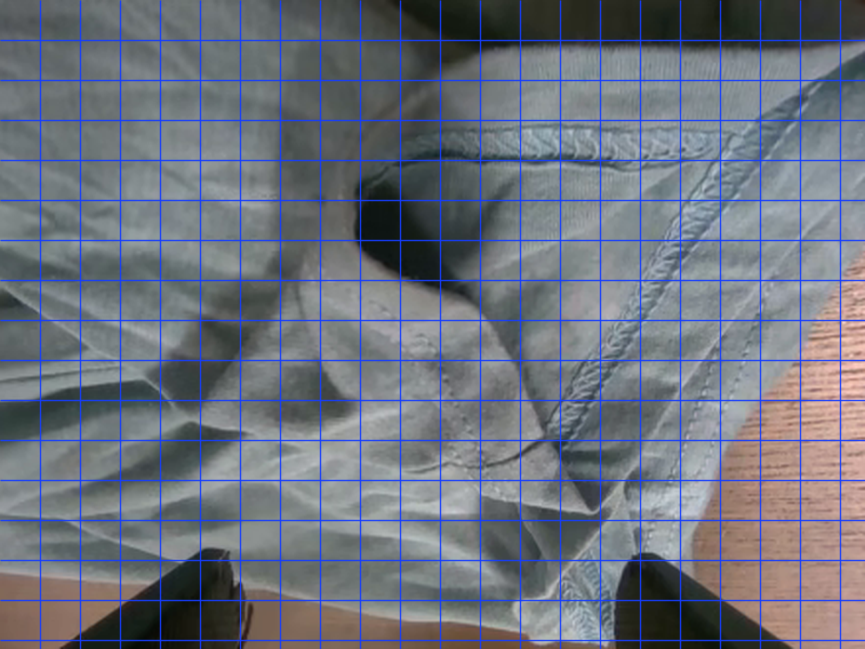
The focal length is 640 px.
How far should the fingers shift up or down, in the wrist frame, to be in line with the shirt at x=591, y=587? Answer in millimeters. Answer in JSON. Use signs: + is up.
{"up_mm": -53}
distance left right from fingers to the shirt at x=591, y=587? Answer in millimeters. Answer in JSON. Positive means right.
{"right_mm": 43}
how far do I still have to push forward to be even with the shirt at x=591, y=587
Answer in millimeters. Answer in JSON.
{"estimate_mm": 53}
